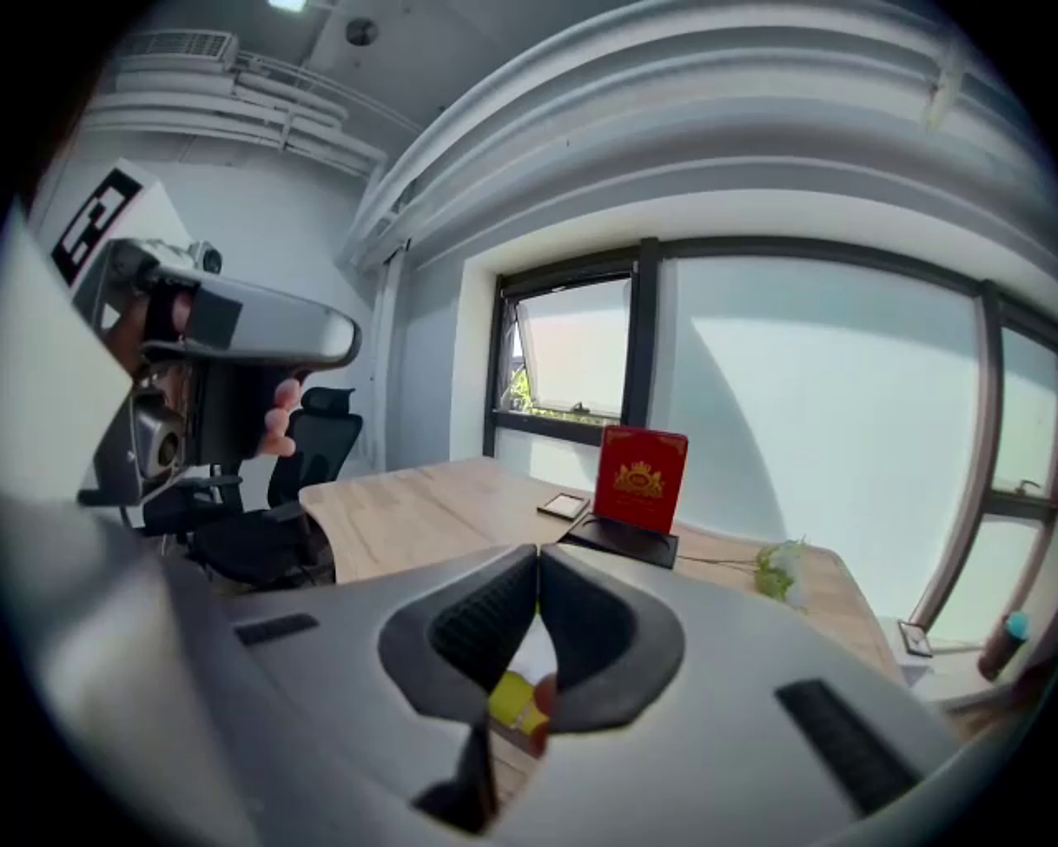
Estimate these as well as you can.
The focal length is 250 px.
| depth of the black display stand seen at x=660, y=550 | 0.378 m |
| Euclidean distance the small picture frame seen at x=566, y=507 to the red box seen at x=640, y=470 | 0.292 m |
